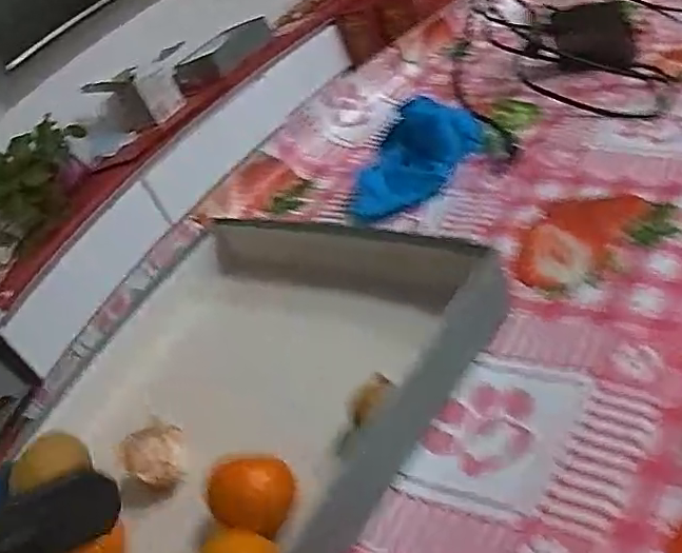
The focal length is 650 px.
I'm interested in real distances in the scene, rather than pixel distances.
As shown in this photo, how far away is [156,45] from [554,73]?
5.958 feet

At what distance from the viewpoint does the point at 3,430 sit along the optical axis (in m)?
1.463

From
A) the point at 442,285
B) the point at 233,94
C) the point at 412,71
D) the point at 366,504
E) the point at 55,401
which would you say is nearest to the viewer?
the point at 366,504

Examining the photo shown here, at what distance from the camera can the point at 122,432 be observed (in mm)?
342

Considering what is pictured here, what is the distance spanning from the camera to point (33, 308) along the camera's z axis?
1.506 metres

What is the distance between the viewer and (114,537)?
254mm

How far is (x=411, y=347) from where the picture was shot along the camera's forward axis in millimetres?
293

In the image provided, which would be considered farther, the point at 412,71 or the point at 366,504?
the point at 412,71

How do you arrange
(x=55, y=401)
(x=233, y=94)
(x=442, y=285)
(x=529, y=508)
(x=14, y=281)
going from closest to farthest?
(x=529, y=508) → (x=442, y=285) → (x=55, y=401) → (x=14, y=281) → (x=233, y=94)

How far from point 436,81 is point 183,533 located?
0.424 m

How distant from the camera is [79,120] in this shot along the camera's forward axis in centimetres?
182.7

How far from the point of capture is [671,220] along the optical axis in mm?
295

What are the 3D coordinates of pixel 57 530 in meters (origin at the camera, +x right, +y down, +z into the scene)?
(-0.069, 0.053, 0.135)

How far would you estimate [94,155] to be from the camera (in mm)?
1875

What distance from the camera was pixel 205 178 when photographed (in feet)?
6.222

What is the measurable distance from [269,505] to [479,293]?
118 mm

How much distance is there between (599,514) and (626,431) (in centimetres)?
3.6

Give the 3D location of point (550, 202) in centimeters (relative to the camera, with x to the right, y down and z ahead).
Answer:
(11.1, -4.3, 34.3)

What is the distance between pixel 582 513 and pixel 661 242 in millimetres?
151

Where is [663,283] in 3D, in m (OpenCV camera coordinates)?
(0.140, -0.002, 0.263)

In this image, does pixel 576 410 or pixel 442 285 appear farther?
pixel 442 285

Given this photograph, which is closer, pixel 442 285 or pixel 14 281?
pixel 442 285

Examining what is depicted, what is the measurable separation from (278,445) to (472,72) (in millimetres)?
392
